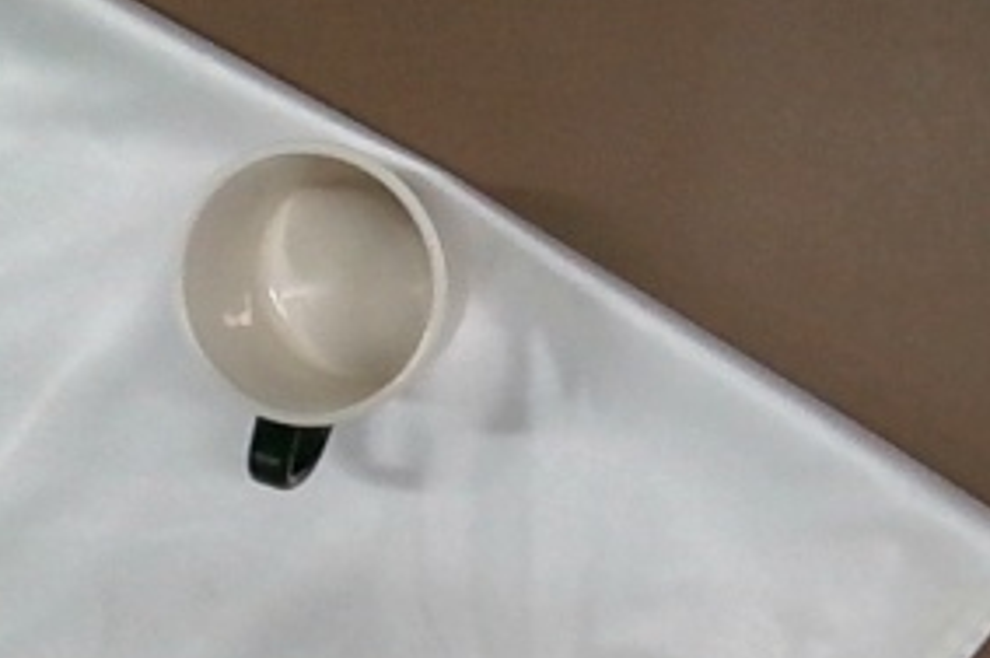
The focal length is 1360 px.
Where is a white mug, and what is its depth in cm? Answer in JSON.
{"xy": [313, 278], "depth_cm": 53.5}
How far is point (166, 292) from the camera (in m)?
0.539
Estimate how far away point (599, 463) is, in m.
0.543
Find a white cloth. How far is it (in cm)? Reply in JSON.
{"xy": [12, 509], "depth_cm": 55.4}
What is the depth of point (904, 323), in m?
0.534
